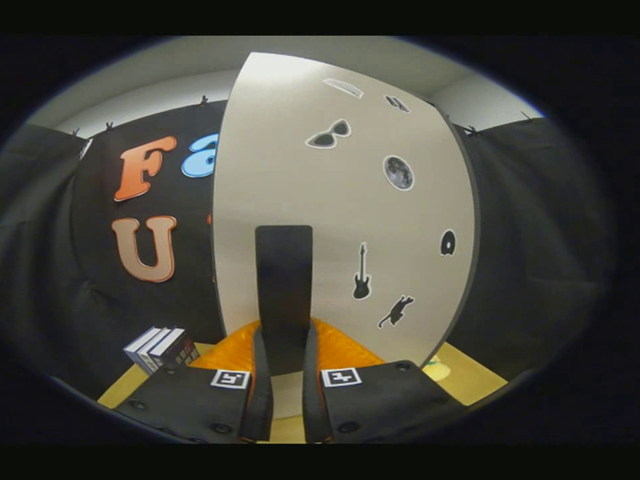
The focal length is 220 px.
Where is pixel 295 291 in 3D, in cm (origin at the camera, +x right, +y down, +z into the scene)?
(-1.5, 3.8, 13.5)

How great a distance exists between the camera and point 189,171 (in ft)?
2.33

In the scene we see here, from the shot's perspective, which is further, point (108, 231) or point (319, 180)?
point (108, 231)

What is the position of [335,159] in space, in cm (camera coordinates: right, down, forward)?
(1.5, -8.1, 18.1)

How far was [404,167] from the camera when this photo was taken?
217 mm

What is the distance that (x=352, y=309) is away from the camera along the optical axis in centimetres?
20.7

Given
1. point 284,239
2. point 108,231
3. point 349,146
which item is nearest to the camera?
point 284,239

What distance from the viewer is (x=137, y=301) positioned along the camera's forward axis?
66.5cm

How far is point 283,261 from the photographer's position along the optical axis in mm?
131

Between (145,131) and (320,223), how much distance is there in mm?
1155

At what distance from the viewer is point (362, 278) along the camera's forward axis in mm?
207

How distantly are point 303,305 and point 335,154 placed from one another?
0.15m

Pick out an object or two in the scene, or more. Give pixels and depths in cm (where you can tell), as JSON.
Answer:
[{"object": "wooden table", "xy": [471, 381]}, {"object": "white cabinet door", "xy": [349, 219], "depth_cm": 19.3}]

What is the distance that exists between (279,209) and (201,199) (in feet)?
2.29

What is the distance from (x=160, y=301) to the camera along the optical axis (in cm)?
68.1

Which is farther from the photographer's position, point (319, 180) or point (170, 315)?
point (170, 315)

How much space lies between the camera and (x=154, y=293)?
68.0 cm

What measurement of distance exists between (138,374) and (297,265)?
2.397 feet
